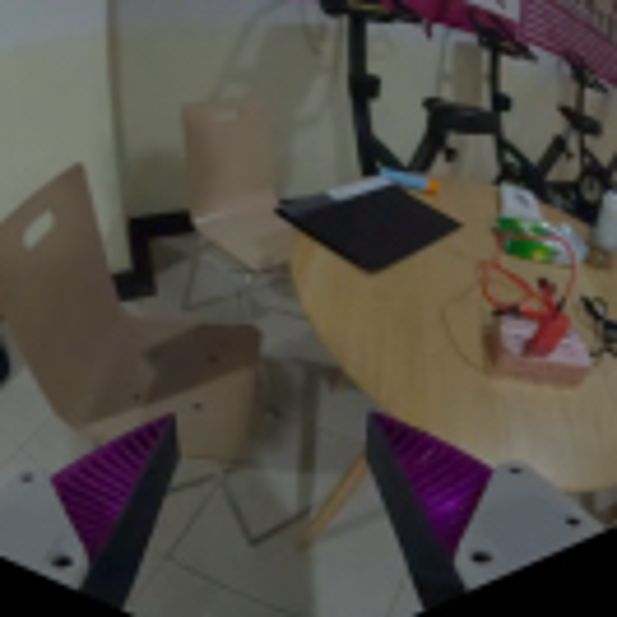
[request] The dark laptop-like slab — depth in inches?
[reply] Its depth is about 29.7 inches.
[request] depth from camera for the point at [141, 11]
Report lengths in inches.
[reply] It's roughly 53.4 inches from the lens.
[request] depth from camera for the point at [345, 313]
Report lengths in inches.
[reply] Approximately 22.1 inches.
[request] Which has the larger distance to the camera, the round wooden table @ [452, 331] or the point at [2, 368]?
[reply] The point at [2, 368] sits farther back.
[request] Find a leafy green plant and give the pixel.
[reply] I can't find the leafy green plant in this picture.
